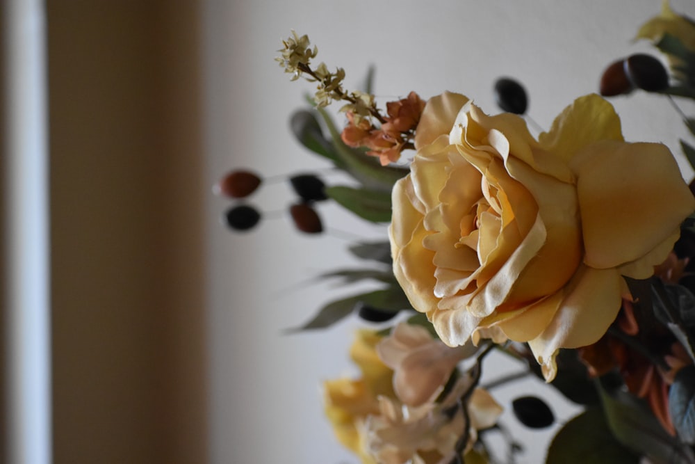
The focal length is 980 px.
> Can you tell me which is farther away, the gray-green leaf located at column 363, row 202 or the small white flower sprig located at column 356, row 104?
I think the gray-green leaf.
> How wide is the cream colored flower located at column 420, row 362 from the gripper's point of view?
Probably around 3.0 centimetres.
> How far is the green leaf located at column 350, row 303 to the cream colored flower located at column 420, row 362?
My estimate is 7.4 centimetres.
